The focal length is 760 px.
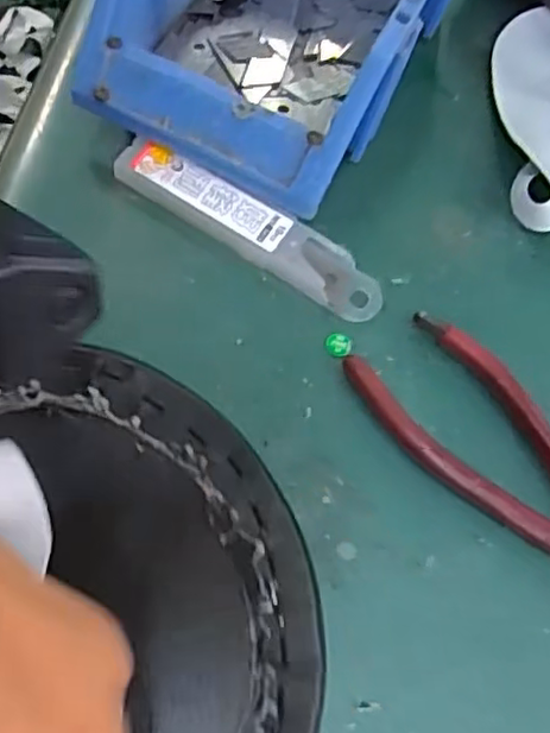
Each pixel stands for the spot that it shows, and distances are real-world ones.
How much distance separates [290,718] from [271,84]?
10.57 inches

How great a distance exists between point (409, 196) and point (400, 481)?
12.8 cm

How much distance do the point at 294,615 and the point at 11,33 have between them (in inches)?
48.34

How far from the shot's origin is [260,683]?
0.729 ft

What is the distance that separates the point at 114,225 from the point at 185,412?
12.6 centimetres

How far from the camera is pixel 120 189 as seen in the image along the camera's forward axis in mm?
334

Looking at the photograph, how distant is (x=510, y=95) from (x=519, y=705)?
0.26 m

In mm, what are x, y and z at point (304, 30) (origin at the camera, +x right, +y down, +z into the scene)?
(13, -167, 375)

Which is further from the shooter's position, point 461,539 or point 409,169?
point 409,169

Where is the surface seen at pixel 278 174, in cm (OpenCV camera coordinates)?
(0.0, -7.9, 31.2)

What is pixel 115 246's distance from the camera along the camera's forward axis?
330mm

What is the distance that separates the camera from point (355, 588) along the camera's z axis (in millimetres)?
286

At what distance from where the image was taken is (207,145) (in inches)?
12.39

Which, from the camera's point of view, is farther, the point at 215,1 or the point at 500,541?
the point at 215,1

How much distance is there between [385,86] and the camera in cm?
29.6

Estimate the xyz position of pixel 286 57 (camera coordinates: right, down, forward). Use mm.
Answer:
(4, -150, 366)

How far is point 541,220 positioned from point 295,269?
0.11m

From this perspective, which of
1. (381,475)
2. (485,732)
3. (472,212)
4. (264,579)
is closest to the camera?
(264,579)

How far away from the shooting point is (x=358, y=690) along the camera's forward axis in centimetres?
27.4

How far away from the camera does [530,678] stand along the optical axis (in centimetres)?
28.5

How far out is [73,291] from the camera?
17.2 cm

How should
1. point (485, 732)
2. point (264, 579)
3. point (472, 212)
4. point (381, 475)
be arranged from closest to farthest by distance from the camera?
point (264, 579), point (485, 732), point (381, 475), point (472, 212)

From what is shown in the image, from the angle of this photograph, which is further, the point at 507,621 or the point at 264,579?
the point at 507,621
